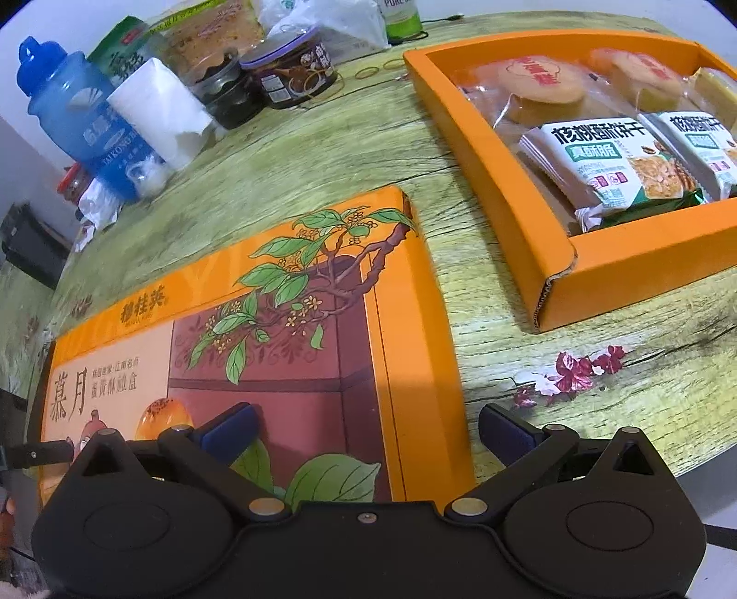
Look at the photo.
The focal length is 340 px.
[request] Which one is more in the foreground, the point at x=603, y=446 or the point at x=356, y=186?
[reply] point at x=603, y=446
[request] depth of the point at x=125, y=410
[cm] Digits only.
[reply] 16.4
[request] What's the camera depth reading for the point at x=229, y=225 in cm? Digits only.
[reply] 27.8
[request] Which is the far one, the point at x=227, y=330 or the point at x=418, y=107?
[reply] point at x=418, y=107
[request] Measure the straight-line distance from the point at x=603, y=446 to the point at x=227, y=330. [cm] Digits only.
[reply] 16.0
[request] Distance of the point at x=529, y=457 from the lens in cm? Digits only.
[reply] 7.1
